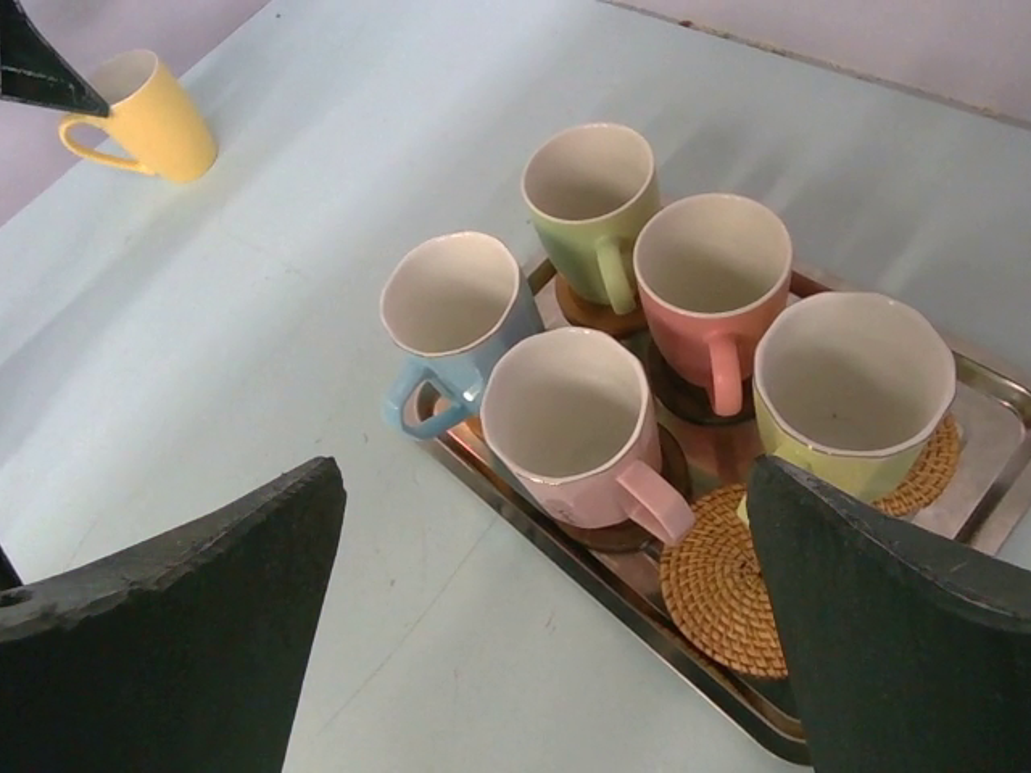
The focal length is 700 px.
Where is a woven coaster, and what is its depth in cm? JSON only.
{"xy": [714, 591], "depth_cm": 38.0}
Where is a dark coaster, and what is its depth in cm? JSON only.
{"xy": [680, 395], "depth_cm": 44.6}
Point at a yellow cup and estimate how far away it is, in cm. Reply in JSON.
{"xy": [155, 124], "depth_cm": 63.2}
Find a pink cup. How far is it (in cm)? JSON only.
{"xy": [714, 245], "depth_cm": 39.4}
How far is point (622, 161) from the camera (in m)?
0.432
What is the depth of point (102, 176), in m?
0.735
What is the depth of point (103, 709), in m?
0.069
